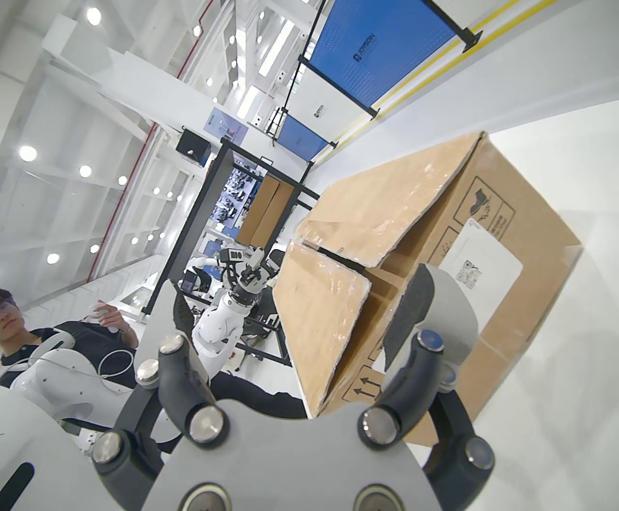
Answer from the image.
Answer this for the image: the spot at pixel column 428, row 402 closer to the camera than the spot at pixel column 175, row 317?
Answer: Yes
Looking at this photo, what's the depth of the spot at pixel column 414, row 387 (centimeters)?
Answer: 6.8cm
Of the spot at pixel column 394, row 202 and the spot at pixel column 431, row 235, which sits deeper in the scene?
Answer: The spot at pixel column 394, row 202
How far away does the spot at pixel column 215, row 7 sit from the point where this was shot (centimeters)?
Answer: 407.4cm
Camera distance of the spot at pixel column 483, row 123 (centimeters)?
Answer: 121.6cm
